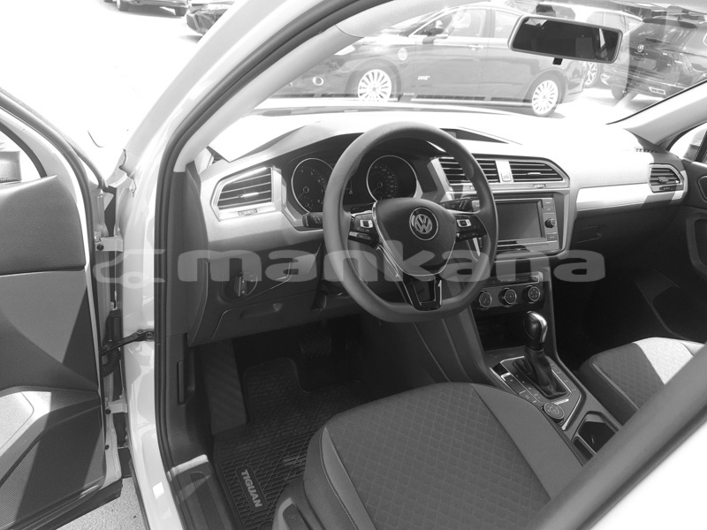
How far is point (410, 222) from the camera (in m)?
0.953
